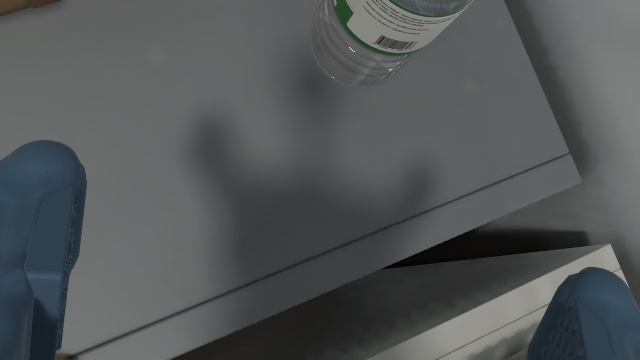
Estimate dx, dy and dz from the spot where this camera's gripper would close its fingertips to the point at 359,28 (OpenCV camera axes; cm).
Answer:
(2.0, -9.6, 18.1)

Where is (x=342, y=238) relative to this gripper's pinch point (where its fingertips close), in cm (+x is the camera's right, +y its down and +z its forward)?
(1.3, 1.8, 23.7)

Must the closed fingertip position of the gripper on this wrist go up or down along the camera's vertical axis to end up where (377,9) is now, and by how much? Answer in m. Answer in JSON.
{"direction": "up", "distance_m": 0.099}

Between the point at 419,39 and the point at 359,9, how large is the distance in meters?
0.035

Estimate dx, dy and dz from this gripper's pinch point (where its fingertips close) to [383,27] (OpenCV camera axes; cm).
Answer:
(3.1, -9.3, 16.9)

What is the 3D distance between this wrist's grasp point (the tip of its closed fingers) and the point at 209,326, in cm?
22.7

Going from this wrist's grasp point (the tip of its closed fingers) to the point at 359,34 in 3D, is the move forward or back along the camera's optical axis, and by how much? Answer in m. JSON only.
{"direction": "forward", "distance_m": 0.186}

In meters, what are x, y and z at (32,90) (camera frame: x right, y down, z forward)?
(-0.161, -0.050, 0.343)

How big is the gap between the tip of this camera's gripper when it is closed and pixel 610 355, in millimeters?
59

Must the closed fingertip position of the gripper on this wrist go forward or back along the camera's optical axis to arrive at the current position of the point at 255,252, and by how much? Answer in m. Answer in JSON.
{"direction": "forward", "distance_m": 0.222}

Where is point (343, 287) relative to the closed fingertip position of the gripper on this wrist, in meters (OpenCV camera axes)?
(0.031, 0.125, 0.679)

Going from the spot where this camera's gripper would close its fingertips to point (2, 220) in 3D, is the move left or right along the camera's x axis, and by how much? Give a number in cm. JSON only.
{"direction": "left", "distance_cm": 5.3}

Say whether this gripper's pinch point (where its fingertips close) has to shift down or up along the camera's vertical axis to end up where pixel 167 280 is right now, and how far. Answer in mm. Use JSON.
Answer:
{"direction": "down", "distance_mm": 38}

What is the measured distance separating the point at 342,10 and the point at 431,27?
0.049 meters

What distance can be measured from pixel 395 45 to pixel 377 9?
0.030 metres

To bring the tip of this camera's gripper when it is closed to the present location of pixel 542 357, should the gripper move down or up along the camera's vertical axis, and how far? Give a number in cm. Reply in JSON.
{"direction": "down", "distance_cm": 2.0}

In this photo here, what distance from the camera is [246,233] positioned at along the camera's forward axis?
35.8 centimetres

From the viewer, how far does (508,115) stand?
415 millimetres

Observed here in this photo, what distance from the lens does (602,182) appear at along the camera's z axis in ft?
1.420

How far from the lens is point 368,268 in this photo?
1.220 feet
